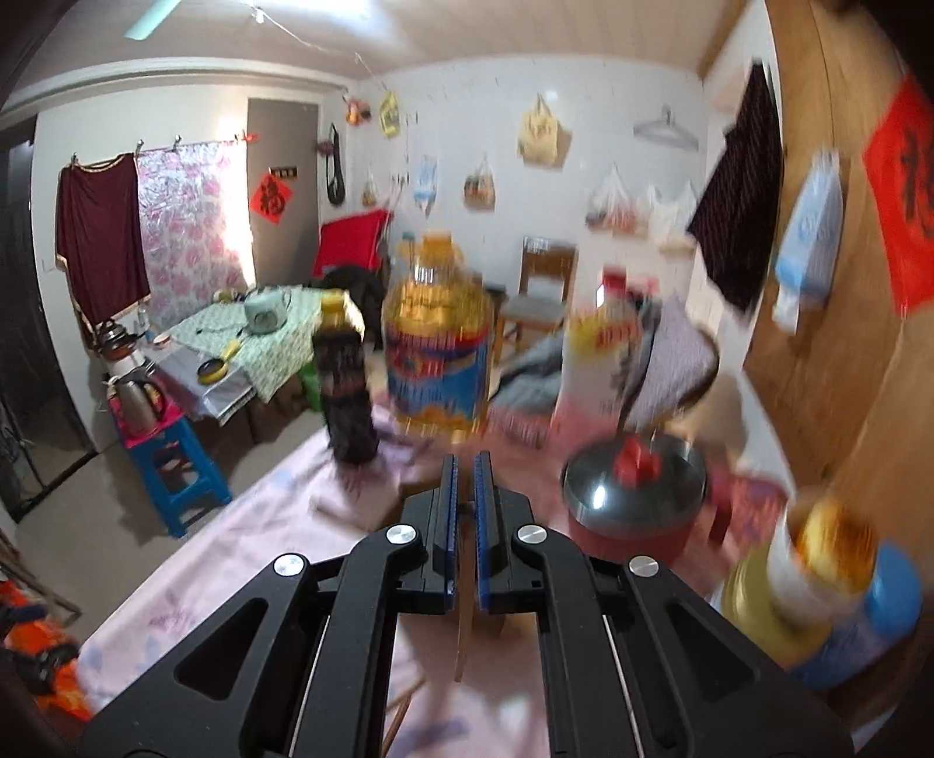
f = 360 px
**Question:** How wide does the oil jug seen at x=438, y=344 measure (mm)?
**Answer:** To fit around the oil jug seen at x=438, y=344, the fingers should spread 160 millimeters.

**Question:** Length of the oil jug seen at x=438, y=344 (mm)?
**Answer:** The actual length of the oil jug seen at x=438, y=344 is close to 293 millimeters.

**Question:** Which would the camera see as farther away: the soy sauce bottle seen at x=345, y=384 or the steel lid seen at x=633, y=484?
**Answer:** Measured from the camera, the farther of the soy sauce bottle seen at x=345, y=384 and the steel lid seen at x=633, y=484 is the soy sauce bottle.

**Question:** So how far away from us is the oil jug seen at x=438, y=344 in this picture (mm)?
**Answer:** The oil jug seen at x=438, y=344 lies at roughly 483 millimeters from the camera.

